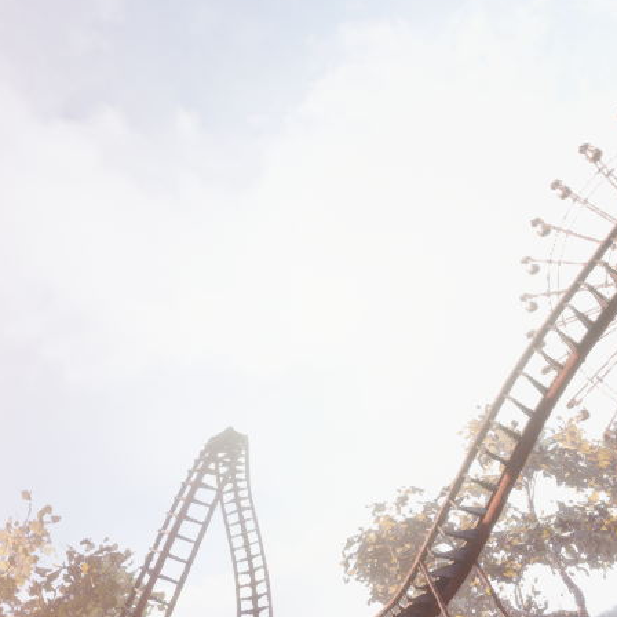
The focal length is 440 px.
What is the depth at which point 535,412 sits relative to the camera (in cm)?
1401

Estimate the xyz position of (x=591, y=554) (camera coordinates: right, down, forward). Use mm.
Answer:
(43109, 37448, 65113)

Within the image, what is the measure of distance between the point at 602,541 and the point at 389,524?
106 ft

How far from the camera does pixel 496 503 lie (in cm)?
1359

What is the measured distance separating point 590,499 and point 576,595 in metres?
23.5

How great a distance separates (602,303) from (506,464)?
250 inches

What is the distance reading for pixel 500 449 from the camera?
2536 inches

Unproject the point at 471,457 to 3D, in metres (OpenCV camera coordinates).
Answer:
(5.27, 4.82, 13.90)

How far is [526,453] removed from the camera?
1366 centimetres

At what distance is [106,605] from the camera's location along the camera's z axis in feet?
82.6

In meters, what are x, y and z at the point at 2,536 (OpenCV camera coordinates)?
(-18.36, 13.78, 27.16)

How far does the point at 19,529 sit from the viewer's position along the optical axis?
27.6 meters

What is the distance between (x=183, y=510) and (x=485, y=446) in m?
55.2

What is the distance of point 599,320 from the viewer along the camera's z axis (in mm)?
14187

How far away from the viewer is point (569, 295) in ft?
47.4

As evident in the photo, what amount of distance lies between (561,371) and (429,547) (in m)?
7.28

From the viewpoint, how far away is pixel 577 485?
234 ft
